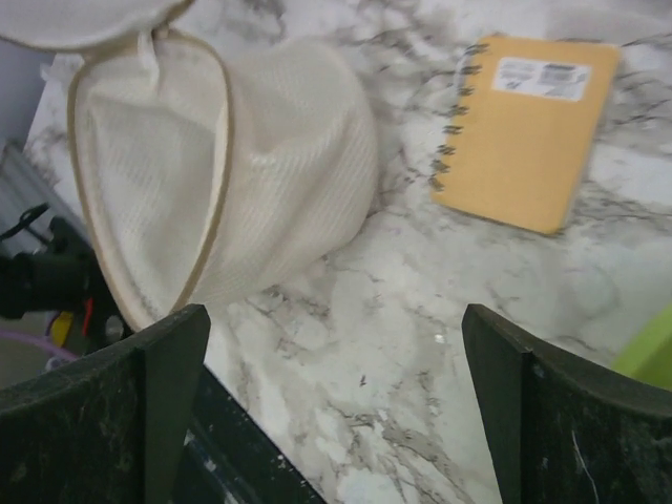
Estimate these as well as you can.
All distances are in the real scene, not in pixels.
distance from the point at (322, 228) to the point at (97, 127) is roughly 16 centimeters
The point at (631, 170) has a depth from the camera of 23 centimeters.
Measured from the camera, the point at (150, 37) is 26 centimeters away.
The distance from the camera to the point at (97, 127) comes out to 29 centimeters.
